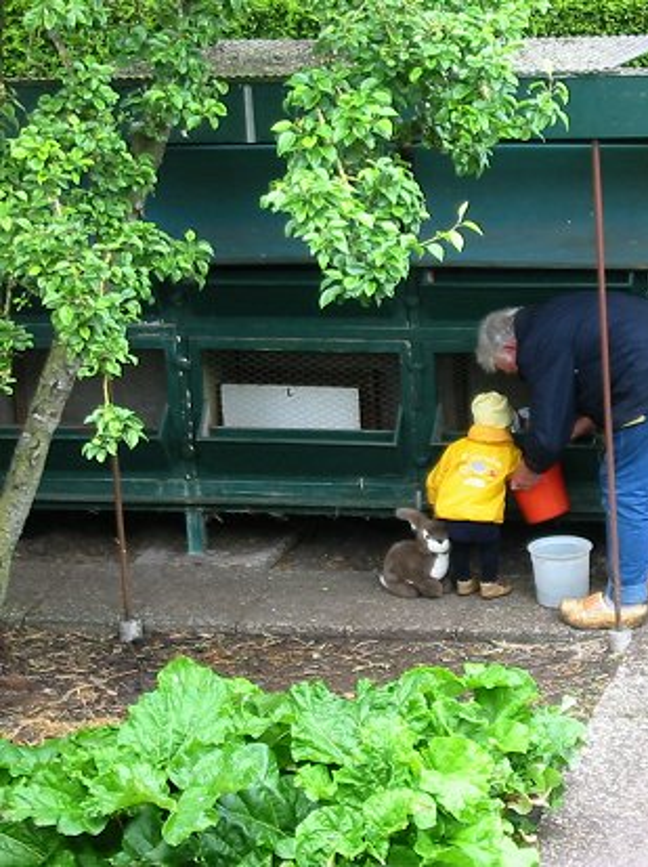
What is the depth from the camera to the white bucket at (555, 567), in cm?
852.3
